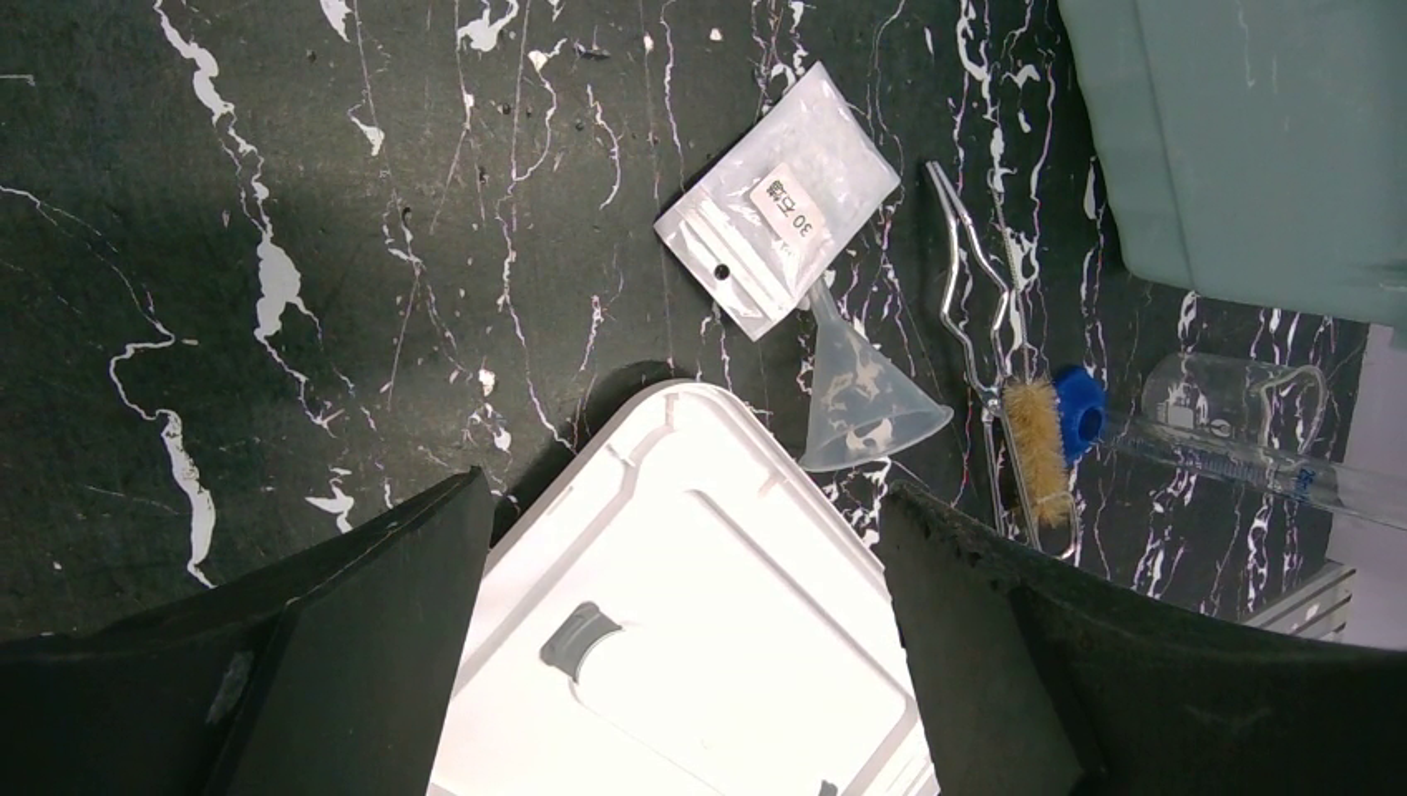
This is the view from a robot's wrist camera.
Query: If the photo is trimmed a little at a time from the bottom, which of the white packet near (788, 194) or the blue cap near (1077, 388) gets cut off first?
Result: The blue cap
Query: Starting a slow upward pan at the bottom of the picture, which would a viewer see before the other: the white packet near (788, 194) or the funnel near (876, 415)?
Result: The funnel
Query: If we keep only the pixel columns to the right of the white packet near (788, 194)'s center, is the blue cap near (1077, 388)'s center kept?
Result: Yes
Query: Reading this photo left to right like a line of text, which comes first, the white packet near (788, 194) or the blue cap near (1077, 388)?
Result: The white packet
